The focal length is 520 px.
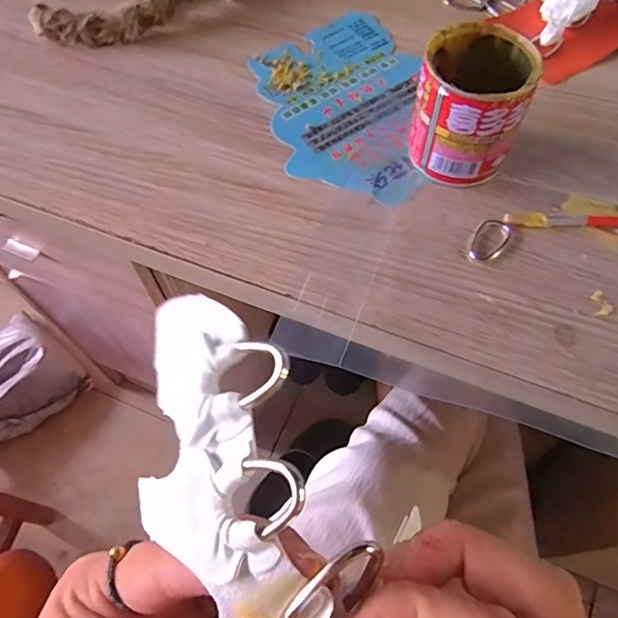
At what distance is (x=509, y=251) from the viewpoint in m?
0.312

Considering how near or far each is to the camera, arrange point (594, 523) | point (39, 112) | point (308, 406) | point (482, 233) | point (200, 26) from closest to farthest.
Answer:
point (482, 233), point (39, 112), point (200, 26), point (594, 523), point (308, 406)

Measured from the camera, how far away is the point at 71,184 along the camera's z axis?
335mm

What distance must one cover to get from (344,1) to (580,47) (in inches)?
7.41

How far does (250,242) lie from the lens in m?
0.316

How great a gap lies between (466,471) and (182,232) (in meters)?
0.412

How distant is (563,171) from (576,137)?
1.21 inches

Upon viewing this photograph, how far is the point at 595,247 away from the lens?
12.32 inches

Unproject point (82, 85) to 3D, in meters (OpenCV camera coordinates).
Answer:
(-0.167, -0.164, 0.383)

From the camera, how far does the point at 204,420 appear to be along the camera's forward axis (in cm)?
13.5

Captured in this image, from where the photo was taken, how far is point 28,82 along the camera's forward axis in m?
0.386

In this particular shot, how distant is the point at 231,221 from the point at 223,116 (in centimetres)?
9.1

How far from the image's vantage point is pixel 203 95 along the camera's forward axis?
37.5 centimetres

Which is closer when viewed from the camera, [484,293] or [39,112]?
[484,293]

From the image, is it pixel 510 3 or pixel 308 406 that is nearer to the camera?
pixel 510 3

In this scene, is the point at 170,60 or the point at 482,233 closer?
the point at 482,233

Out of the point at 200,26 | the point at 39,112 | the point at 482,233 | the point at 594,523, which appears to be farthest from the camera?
the point at 594,523

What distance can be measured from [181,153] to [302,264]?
0.395 feet

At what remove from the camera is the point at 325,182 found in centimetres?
34.0

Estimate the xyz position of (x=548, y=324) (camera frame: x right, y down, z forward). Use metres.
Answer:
(0.133, 0.009, 0.290)

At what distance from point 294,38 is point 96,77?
15.3 centimetres

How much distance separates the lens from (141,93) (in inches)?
14.92

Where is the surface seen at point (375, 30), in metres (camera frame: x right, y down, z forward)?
(0.053, -0.219, 0.411)
